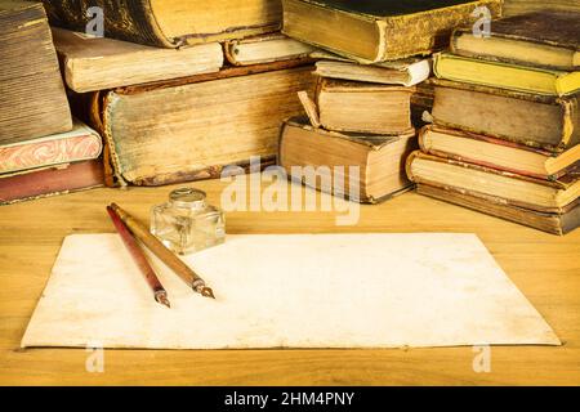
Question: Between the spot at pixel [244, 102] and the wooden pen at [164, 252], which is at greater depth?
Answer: The spot at pixel [244, 102].

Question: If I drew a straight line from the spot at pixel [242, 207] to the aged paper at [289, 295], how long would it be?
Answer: 0.197 m.

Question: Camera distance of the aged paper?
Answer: 1.025 m.

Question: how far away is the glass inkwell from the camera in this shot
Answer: 1.094 m.

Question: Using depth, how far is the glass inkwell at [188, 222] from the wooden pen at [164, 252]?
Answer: 0.048 m.

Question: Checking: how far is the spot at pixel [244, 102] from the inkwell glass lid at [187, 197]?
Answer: 0.195 m.

